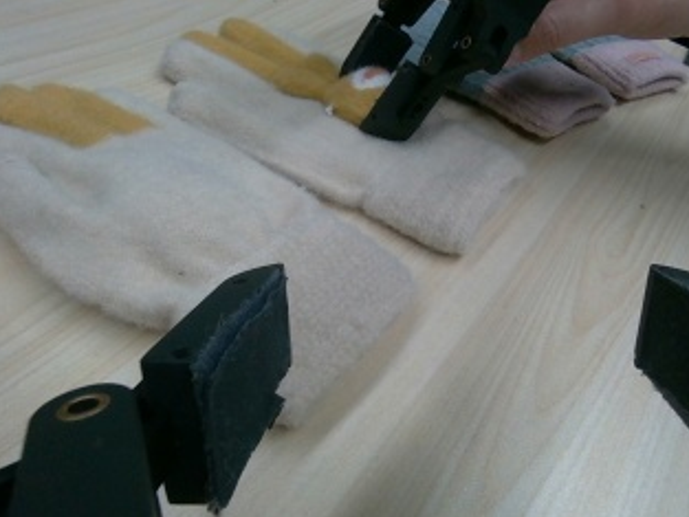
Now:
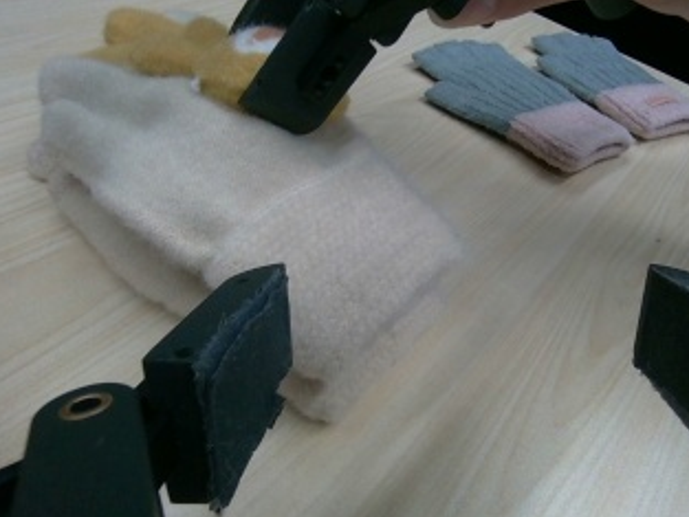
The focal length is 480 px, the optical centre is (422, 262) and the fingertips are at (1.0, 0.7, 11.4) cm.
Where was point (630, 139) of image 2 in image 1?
[610, 100]
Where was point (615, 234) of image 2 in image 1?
[597, 201]
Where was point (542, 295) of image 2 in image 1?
[522, 272]
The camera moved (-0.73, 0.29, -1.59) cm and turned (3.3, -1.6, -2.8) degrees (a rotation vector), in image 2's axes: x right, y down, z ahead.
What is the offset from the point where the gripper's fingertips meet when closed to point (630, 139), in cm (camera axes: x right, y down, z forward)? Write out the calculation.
In image 1: (610, 100)
Lens distortion: small
Without the rotation = (610, 100) rotated by (-3.3, 1.6, 2.8) degrees = (629, 138)
Shift in x = 629 - 630 = -1 px, too small to triangulate
Depth ≈ 31.6 cm
Right of the camera = (x - centre x) · depth / focal length = (630 - 422) · 31.6 / 480 = 13.7 cm
Down from the camera = (y - centre y) · depth / focal length = (139 - 262) · 31.6 / 480 = -8.1 cm
From the fingertips = (right, down, depth) - fingertips = (13.7, -8.1, 31.6) - (1.0, 0.7, 11.4) = (12.7, -8.8, 20.2) cm
Is that point where the fingertips would close? no
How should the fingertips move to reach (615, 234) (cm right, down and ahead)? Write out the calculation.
In image 1: (597, 201)
Lens distortion: small
Without the rotation = (597, 201) rotated by (-3.3, 1.6, 2.8) degrees = (614, 237)
Shift in y = 237 - 234 = 3 px, too small to triangulate
Depth ≈ 26.8 cm
Right of the camera = (x - centre x) · depth / focal length = (615 - 422) · 26.8 / 480 = 10.8 cm
Down from the camera = (y - centre y) · depth / focal length = (234 - 262) · 26.8 / 480 = -1.6 cm
From the fingertips = (right, down, depth) - fingertips = (10.8, -1.6, 26.8) - (1.0, 0.7, 11.4) = (9.8, -2.3, 15.4) cm
Is that point where the fingertips would close? no
